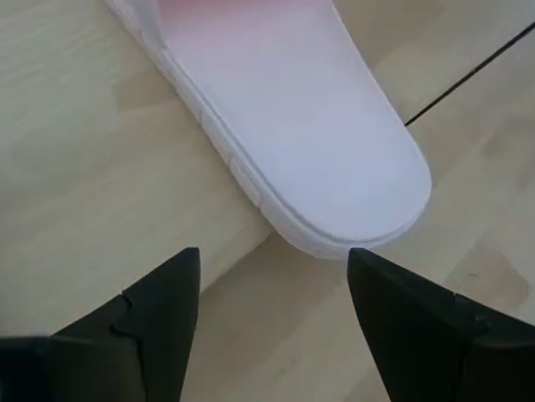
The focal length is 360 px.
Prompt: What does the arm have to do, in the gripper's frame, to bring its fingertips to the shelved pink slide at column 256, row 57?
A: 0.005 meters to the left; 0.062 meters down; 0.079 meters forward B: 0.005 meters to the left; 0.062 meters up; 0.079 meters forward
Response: B

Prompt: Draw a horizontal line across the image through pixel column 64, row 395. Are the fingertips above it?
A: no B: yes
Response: B

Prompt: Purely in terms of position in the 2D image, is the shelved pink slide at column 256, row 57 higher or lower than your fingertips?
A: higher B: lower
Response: A

